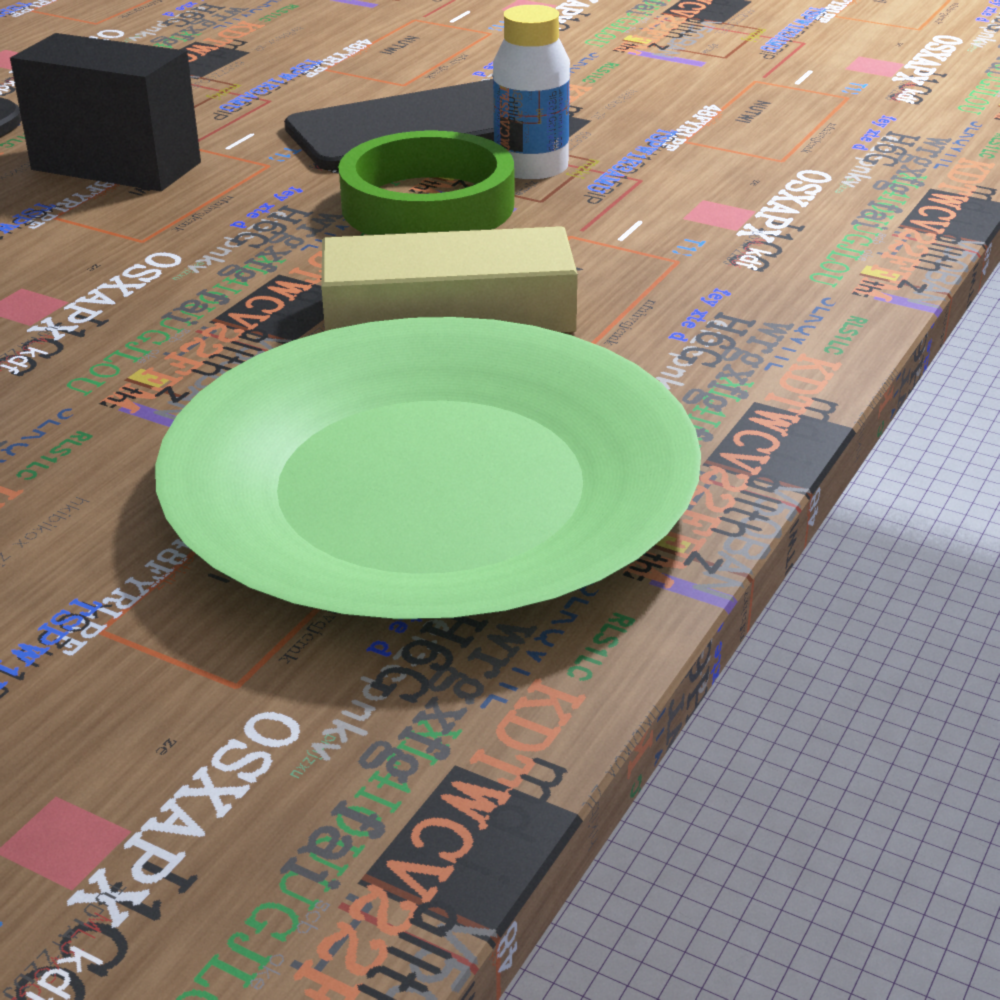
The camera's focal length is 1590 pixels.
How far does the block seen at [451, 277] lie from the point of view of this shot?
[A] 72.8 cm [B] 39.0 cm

A

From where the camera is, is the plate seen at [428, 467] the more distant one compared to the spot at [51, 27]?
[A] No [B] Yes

A

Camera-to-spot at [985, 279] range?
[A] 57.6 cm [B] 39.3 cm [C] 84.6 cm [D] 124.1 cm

C

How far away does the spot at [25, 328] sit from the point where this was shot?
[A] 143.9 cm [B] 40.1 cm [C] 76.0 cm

C

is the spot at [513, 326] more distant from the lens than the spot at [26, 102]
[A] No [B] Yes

A

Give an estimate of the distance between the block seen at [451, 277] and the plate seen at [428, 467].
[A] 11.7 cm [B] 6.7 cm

A

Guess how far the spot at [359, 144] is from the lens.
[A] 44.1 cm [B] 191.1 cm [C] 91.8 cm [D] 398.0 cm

C

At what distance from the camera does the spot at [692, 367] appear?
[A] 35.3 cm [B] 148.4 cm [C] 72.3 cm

C

